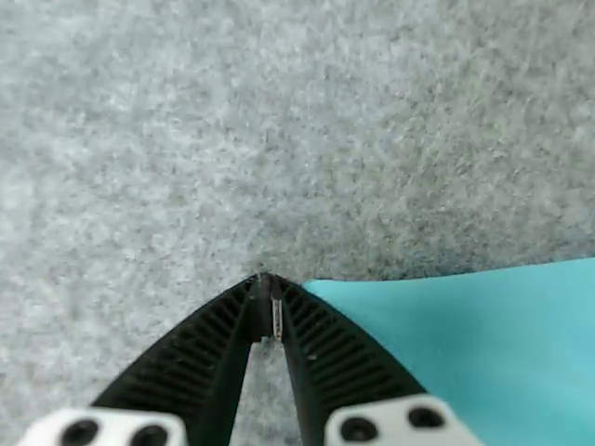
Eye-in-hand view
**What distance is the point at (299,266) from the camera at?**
12.5cm

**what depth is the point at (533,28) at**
11.3cm

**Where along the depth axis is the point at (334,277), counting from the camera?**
12.6cm

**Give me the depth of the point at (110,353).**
12.9cm

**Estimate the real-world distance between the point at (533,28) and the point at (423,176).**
4.8cm

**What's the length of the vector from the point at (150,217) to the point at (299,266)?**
4.5cm

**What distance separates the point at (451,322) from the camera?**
12.4cm

